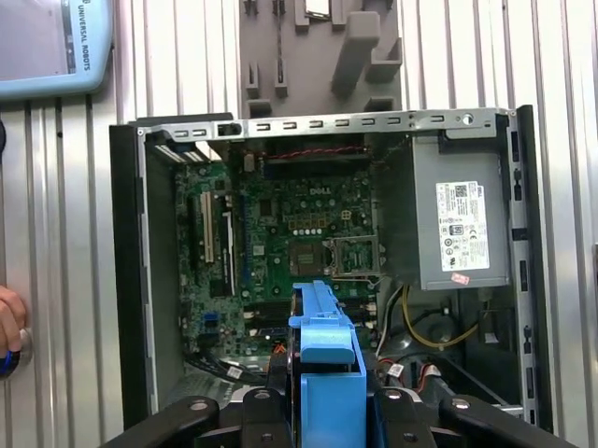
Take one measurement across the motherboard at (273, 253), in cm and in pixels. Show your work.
Real span ≈ 24.6 cm
Opposite edges: (178, 257), (380, 249)
Apparent span = √((380 - 178)² + (257 - 249)²) = 202 px
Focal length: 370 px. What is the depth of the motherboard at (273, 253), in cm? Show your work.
Distance from the camera = focal length × real span / apparent span = 370 × 24.6 / 202 = 45.1 cm
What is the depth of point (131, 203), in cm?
30.5
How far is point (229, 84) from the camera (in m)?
0.487
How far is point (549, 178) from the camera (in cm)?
49.0
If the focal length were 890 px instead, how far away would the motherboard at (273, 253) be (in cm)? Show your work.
Distance from the camera = focal length × real span / apparent span = 890 × 24.6 / 202 = 108.4 cm
